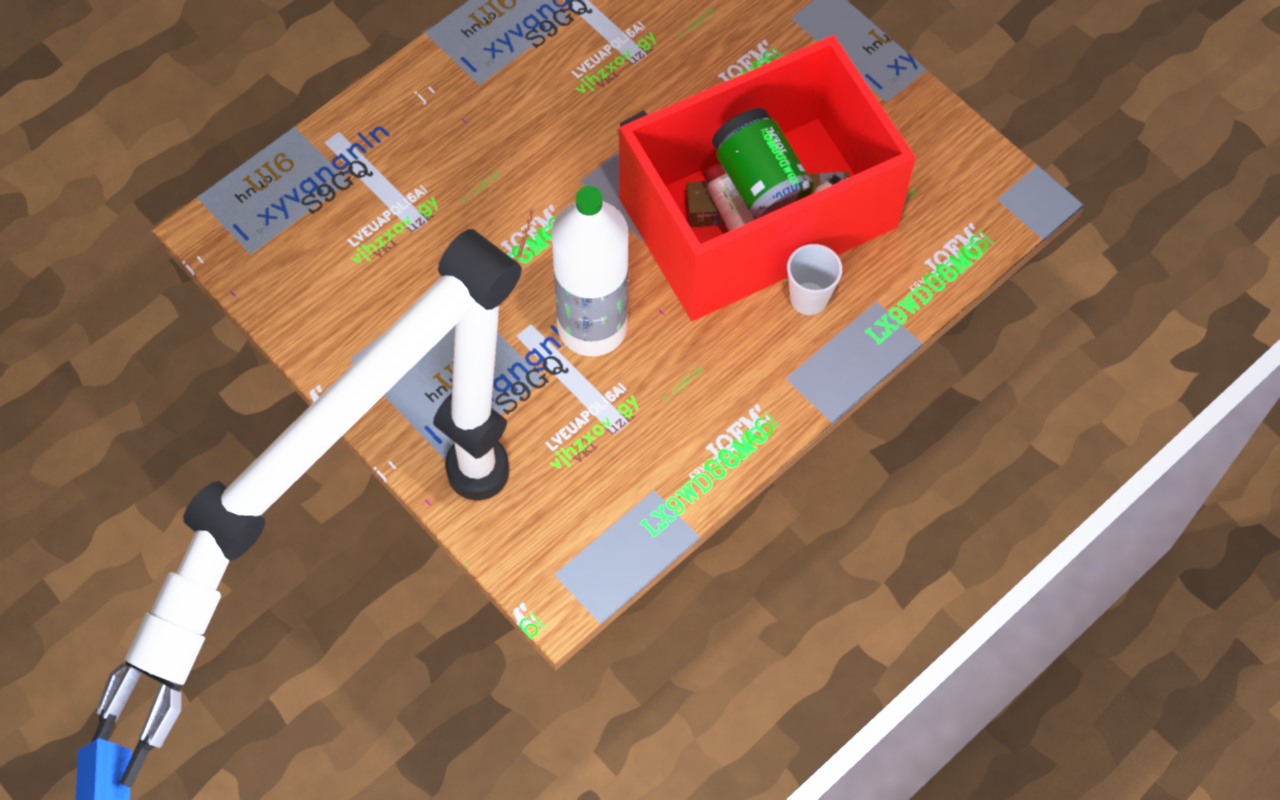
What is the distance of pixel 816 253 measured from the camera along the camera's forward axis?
2452mm

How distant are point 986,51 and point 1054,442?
0.733m

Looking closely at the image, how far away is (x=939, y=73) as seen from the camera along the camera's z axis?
3374mm

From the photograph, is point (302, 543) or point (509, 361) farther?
point (302, 543)

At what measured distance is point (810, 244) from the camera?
245.8cm

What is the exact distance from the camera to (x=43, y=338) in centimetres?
314.6

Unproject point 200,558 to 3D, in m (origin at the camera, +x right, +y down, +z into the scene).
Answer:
(-0.455, 0.164, 2.048)

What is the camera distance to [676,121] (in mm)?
2435

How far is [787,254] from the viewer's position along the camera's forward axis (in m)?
2.451

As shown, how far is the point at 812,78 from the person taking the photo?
2508mm

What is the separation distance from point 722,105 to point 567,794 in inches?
40.65

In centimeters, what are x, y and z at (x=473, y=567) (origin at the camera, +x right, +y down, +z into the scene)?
(-19.7, 19.8, 234.4)

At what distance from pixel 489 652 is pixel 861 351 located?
2.657 feet

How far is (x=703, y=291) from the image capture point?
2424 mm

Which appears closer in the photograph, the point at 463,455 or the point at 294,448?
the point at 294,448

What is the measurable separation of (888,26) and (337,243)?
128.4 centimetres

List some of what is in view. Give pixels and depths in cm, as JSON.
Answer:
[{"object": "cup", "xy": [812, 277], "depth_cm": 249.5}, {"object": "bottle", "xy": [591, 274], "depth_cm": 227.0}]

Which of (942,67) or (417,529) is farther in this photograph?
(942,67)
